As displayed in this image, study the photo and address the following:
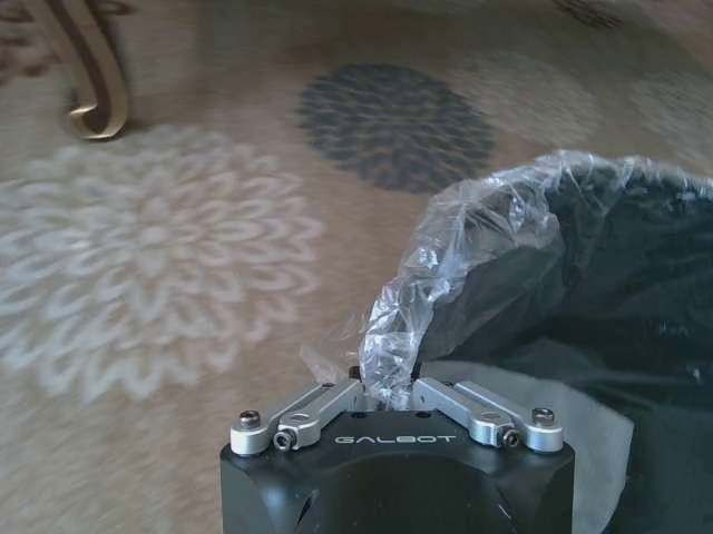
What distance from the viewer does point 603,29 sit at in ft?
3.936

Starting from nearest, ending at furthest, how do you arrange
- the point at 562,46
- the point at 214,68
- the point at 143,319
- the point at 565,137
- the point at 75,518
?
the point at 75,518 → the point at 143,319 → the point at 214,68 → the point at 565,137 → the point at 562,46

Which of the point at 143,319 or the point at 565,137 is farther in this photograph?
the point at 565,137

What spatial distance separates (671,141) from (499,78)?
0.391 m

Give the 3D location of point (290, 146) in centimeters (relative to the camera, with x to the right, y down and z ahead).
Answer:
(-11.2, -20.9, 72.3)

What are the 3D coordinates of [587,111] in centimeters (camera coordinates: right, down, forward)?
(49.7, -34.9, 94.4)

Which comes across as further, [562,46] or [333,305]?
[562,46]

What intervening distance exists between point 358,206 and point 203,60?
0.433 meters

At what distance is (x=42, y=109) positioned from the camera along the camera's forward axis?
0.672 metres

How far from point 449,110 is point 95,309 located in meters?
0.699

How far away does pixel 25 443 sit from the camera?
42.3 centimetres

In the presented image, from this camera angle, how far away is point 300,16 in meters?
0.961

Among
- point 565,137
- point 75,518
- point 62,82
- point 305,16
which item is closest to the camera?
point 75,518

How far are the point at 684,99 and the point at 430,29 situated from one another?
63.7 centimetres

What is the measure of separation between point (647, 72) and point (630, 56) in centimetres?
7.3

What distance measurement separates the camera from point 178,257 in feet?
1.866

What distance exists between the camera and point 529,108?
0.913m

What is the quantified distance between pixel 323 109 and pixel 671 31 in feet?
3.812

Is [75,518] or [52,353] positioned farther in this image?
[52,353]

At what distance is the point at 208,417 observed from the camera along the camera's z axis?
466mm

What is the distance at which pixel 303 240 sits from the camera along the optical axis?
2.032 feet

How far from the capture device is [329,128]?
766mm

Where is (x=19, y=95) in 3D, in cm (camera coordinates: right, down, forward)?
(-52.8, -27.7, 67.9)
